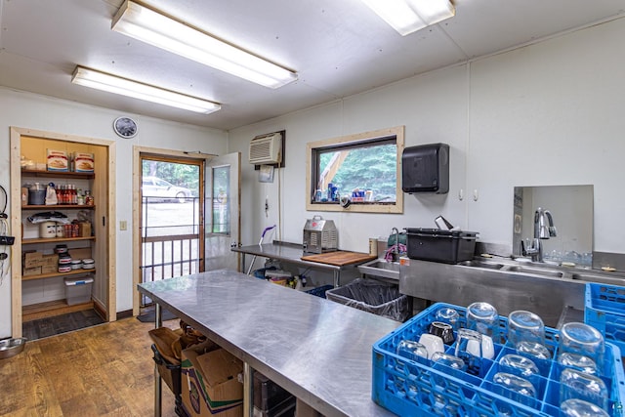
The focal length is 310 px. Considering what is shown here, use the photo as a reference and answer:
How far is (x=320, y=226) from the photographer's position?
332 centimetres

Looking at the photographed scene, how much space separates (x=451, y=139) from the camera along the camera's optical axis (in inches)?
102

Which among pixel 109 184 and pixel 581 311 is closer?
pixel 581 311

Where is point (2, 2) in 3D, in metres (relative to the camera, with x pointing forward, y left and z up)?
(1.78, 1.76, 1.17)

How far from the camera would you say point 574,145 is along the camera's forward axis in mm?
2041

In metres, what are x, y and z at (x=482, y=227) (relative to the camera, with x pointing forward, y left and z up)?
(2.42, -1.31, -0.14)

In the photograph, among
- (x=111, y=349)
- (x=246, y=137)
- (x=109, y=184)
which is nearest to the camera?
(x=111, y=349)

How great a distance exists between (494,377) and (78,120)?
441 centimetres

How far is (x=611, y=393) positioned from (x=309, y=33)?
2205 mm

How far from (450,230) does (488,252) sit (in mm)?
458

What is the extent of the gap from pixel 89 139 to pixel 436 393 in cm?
427

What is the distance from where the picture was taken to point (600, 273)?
189 cm

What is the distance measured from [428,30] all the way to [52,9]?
7.53ft

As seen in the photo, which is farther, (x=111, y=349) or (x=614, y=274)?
(x=111, y=349)

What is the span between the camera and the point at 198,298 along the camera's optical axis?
177 cm

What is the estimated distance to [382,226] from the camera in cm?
305

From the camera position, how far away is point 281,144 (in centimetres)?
404

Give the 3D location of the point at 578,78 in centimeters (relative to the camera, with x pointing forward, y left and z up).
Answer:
(203, -172, 84)

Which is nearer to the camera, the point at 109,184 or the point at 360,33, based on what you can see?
the point at 360,33

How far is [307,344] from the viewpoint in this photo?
1.20m

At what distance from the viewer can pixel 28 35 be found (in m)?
2.13

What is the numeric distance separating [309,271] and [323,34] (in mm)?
2480

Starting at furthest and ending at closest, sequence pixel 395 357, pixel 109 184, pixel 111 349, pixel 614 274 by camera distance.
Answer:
pixel 109 184 > pixel 111 349 > pixel 614 274 > pixel 395 357
